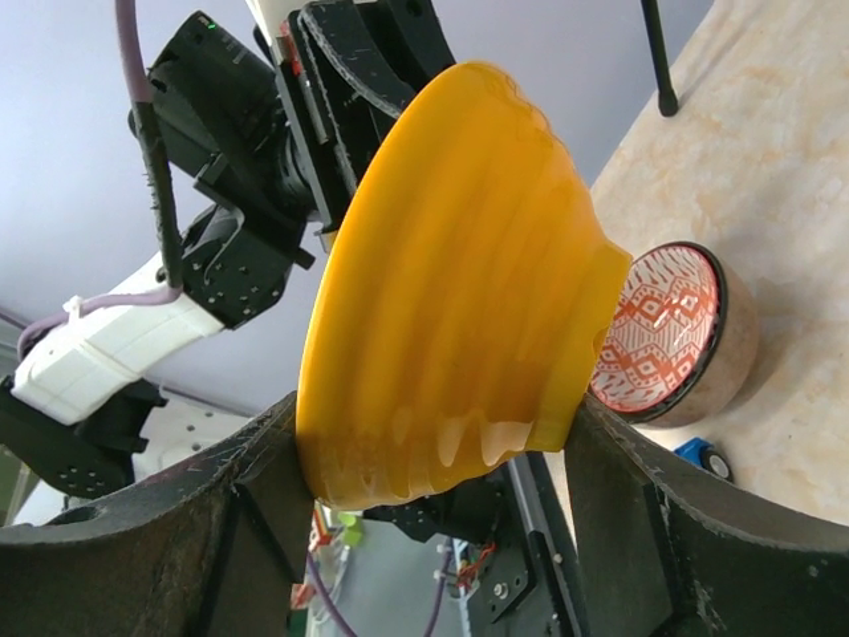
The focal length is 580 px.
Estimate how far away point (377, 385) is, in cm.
10.9
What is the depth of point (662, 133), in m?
0.581
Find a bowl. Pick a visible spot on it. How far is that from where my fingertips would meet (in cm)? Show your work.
Where the fingertips would meet: at (441, 401), depth: about 14.9 cm
Bowl: at (681, 341), depth: about 40.1 cm
Ahead = object depth - fingertip depth = 40.1 - 14.9 = 25.2 cm
Right of the fingertips: about 16.1 cm
Down from the fingertips: about -0.7 cm
Total distance = sqrt(ahead^2 + right^2 + down^2) = sqrt(25.2^2 + 16.1^2 + (-0.7)^2) = 29.9 cm
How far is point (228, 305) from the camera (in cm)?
36.0
